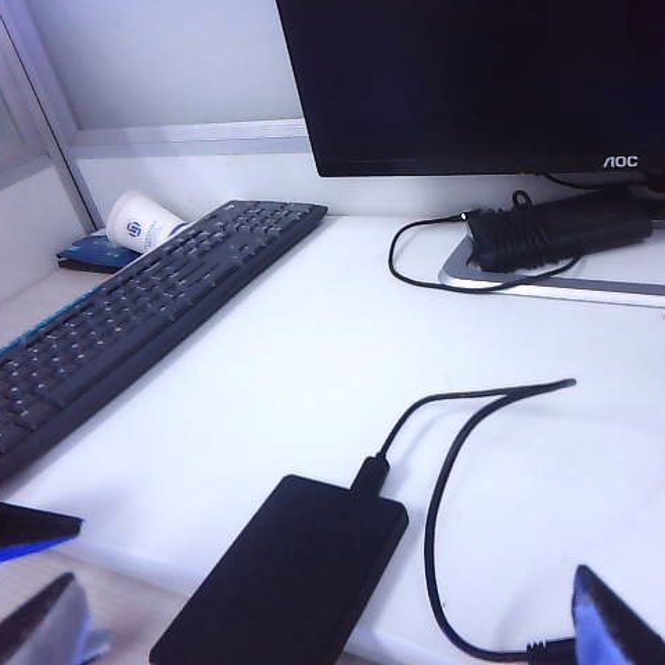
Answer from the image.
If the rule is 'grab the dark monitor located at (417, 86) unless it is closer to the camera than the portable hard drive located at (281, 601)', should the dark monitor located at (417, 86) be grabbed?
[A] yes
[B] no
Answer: A
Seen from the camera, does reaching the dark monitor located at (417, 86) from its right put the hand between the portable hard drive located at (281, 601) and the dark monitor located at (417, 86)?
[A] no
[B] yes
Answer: A
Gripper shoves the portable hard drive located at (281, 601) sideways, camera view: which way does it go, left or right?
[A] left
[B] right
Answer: A
